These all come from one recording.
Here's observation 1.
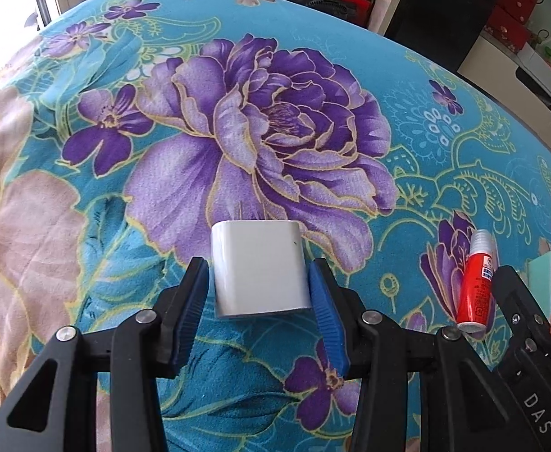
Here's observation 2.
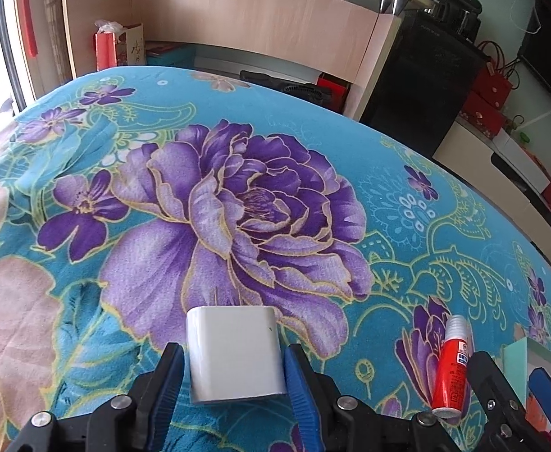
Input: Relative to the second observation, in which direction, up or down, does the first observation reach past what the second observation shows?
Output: down
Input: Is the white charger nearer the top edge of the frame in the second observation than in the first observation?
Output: no
